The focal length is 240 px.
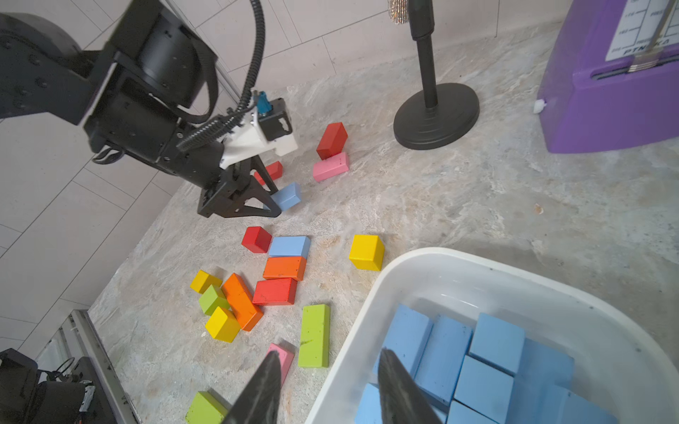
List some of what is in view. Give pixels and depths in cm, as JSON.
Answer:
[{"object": "pink block", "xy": [331, 166], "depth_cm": 39.7}]

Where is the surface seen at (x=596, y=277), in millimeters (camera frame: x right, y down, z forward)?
(219, 40, 194)

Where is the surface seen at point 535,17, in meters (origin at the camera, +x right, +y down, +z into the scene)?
(0.308, -0.289, 0.357)

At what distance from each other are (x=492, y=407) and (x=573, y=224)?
6.76 inches

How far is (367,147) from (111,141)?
32.7 centimetres

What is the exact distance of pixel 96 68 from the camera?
0.620 feet

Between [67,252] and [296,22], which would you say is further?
[67,252]

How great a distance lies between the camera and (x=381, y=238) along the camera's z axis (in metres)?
0.305

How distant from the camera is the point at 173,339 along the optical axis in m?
0.391

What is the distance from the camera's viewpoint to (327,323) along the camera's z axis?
27.6 centimetres

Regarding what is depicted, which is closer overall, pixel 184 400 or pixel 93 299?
pixel 184 400

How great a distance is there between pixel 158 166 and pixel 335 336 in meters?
0.262

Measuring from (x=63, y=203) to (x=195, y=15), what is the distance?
21.71 inches

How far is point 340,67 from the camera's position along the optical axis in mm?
568

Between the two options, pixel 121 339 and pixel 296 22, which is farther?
pixel 296 22

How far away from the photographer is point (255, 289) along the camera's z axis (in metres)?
0.340

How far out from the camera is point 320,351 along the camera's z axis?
0.255 m

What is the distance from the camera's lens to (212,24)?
2.087 ft
